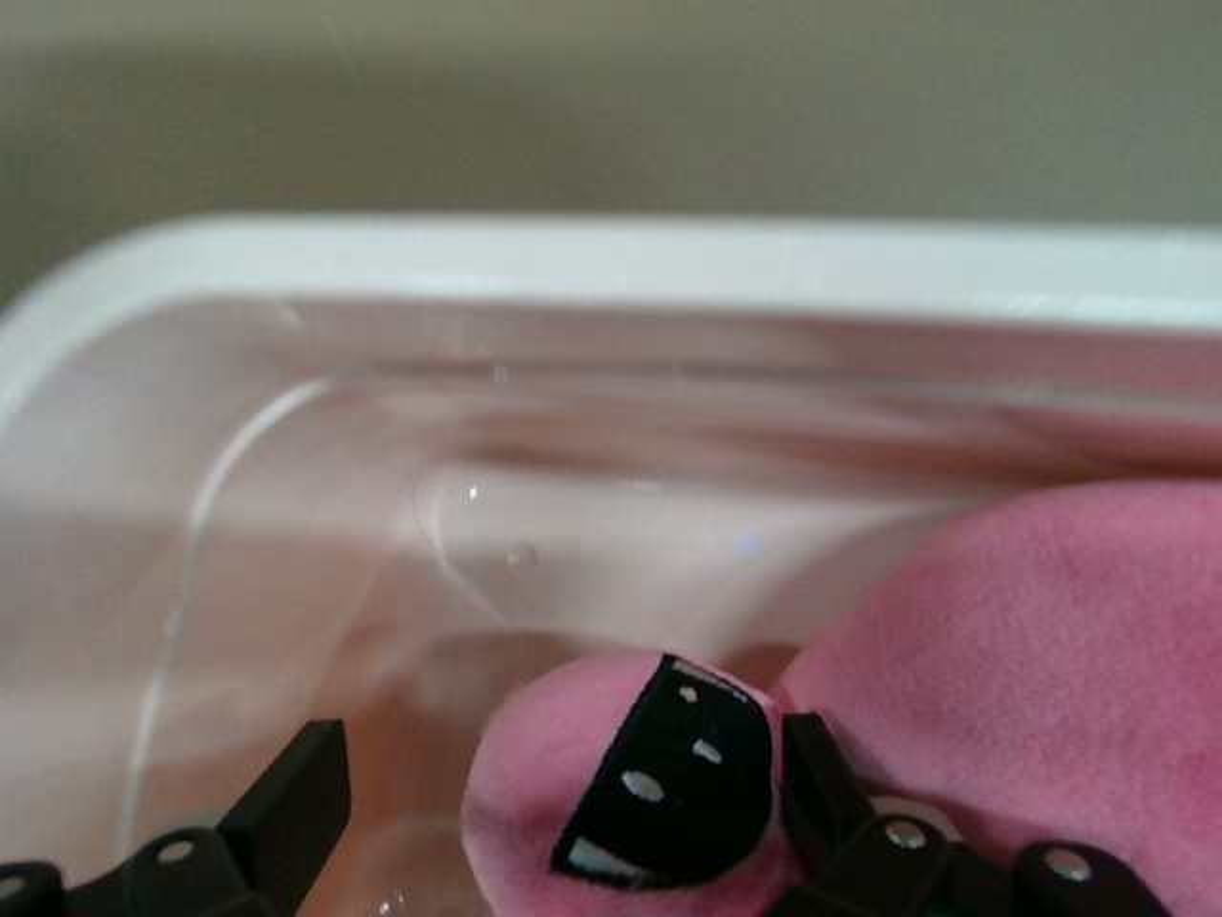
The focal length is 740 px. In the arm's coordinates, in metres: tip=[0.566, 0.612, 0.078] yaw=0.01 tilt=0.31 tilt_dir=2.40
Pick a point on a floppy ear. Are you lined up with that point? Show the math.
Floppy ear: pixel (621, 797)
Where the gripper would land: (567, 730)
Gap right in the picture ≈ 0.016 m
Gap up in the picture ≈ -0.007 m
Picture right, in the arm's axes = (cos(yaw), sin(yaw)) = (cos(0.01), sin(0.01)) = (1.000, 0.010)
Picture up, in the arm's axes = (-sin(yaw), cos(yaw)) = (-0.010, 1.000)
Move = gap right × picture right + gap up × picture up = 0.016 × (1.000, 0.010) + (-0.007) × (-0.010, 1.000) = (0.016, -0.007) m
New position = tip + move = (0.566, 0.612) + (0.016, -0.007) = (0.582, 0.605) m
Distance to move = √(0.016² + (-0.007)²) = 0.017 m
Lined up (within 0.02 m)? 0.017 < 0.02, so yes
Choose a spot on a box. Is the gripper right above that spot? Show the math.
Box: pixel (367, 469)
Where the gripper would land: (567, 730)
Gap right in the picture ≈ -0.064 m
Gap up in the picture ≈ 0.062 m
Picture right, in the arm's axes = (cos(yaw), sin(yaw)) = (cos(0.01), sin(0.01)) = (1.000, 0.010)
Picture up, in the arm's axes = (-sin(yaw), cos(yaw)) = (-0.010, 1.000)
Move = gap right × picture right + gap up × picture up = -0.064 × (1.000, 0.010) + 0.062 × (-0.010, 1.000) = (-0.065, 0.061) m
New position = tip + move = (0.566, 0.612) + (-0.065, 0.061) = (0.501, 0.673) m
Distance to move = √((-0.065)² + 0.061²) = 0.089 m
Lined up (within 0.02 m)? 0.089 ≥ 0.02, so no
